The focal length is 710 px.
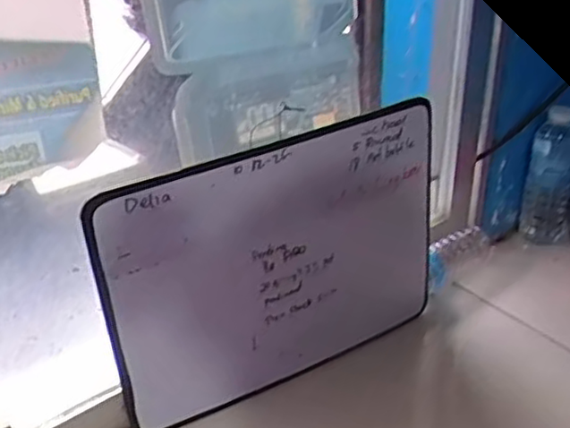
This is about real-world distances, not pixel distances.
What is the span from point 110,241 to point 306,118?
0.24 meters

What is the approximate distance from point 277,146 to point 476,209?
1.423ft

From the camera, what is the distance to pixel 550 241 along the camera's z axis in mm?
1033

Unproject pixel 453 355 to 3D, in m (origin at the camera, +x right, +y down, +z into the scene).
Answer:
(0.211, 0.178, 0.882)

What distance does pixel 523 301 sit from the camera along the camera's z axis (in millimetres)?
926

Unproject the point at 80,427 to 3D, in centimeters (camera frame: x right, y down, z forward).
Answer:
(-20.7, 21.6, 71.8)

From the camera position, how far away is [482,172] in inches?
38.15

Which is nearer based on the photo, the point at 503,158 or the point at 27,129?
the point at 27,129

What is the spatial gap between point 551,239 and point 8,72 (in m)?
0.80

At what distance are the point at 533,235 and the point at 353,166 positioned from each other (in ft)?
1.34

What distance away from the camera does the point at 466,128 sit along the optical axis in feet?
3.25

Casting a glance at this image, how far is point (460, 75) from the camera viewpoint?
877mm

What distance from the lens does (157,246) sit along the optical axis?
2.176ft

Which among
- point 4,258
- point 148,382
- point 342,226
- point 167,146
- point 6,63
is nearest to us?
point 6,63

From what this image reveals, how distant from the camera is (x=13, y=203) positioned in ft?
1.90

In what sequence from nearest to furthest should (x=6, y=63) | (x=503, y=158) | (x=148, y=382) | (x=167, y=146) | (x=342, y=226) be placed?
(x=6, y=63), (x=167, y=146), (x=148, y=382), (x=342, y=226), (x=503, y=158)

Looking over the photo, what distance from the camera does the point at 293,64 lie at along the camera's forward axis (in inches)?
28.61

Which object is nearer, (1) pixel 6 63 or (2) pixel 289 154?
(1) pixel 6 63

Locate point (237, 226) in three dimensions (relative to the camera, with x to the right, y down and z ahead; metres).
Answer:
(-0.047, 0.013, 0.706)

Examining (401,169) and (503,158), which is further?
(503,158)

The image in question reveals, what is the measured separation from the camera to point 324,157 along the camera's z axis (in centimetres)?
72.7

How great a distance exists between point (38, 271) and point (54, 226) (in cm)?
4.4

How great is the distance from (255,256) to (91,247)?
0.17 m
